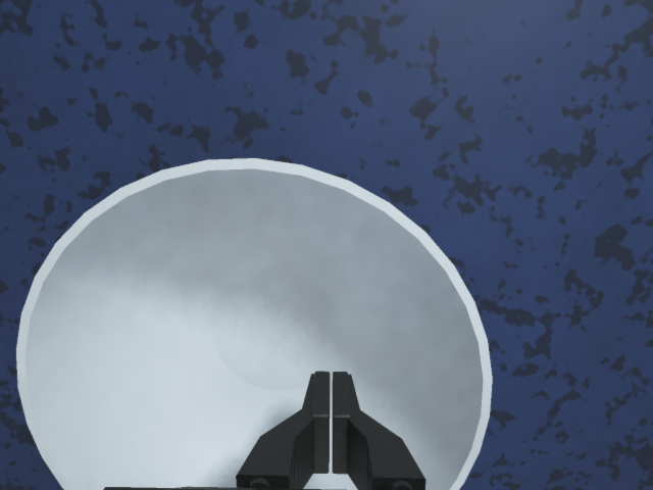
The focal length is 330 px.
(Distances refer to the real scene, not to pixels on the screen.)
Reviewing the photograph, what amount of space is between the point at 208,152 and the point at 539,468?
23.7cm

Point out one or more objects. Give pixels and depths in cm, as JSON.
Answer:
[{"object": "bowl", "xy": [242, 329], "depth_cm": 16.3}]

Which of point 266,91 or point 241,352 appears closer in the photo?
point 266,91

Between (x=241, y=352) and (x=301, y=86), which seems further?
(x=241, y=352)

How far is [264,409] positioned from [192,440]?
35 millimetres

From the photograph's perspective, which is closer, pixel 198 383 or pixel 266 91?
pixel 266 91

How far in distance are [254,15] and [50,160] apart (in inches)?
4.44

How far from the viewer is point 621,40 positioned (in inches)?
5.45

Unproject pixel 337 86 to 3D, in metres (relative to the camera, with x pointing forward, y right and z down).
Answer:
(0.144, 0.005, -0.069)

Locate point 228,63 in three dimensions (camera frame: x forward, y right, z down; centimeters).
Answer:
(14.3, -4.2, -7.8)

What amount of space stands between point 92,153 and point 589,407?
275mm

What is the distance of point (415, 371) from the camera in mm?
144

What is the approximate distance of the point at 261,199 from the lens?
0.415ft

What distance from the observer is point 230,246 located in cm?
15.0

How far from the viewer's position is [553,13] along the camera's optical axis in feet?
0.45

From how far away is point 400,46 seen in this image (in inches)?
5.52

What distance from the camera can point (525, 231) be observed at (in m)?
0.15

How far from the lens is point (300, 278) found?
0.517 ft
